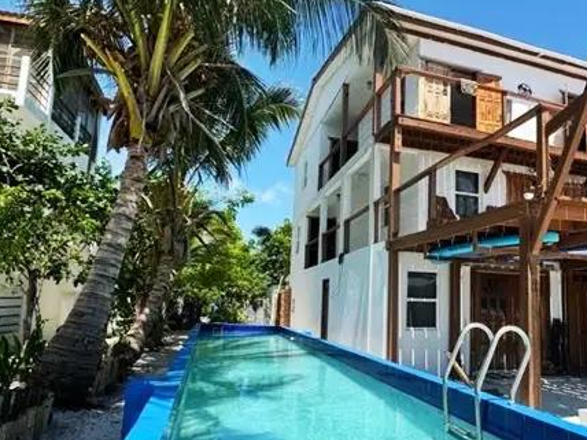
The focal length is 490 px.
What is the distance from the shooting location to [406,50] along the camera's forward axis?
10.2m

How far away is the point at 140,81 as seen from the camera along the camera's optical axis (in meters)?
9.13

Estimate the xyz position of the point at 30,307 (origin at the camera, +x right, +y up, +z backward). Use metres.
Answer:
(-5.27, -1.85, -11.05)

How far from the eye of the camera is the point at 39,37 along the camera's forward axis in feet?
34.4

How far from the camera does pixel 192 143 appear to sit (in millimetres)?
11729

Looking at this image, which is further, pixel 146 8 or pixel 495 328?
pixel 495 328

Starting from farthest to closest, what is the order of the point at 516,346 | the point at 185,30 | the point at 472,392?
the point at 516,346 → the point at 185,30 → the point at 472,392

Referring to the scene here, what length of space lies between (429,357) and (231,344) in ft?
28.5

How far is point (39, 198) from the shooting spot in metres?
8.62

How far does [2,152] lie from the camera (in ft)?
28.6

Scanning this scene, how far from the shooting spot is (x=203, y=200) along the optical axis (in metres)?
19.9

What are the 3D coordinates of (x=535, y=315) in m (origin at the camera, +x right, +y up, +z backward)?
(3.38, -1.34, -6.31)

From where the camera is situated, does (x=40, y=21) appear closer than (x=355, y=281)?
Yes

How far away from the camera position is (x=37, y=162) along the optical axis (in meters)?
9.11

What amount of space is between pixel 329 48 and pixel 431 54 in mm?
4990

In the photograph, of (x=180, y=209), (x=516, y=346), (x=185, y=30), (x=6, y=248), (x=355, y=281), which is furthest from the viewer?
(x=180, y=209)

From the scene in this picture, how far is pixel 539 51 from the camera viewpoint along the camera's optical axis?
1356 cm

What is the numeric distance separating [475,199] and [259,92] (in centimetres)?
629

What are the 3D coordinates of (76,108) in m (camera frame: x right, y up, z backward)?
(-8.11, 4.20, -20.80)

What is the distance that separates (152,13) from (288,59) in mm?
2565

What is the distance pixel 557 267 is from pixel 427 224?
412 cm

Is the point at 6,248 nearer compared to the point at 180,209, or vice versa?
the point at 6,248

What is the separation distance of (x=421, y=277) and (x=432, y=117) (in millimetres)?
4094
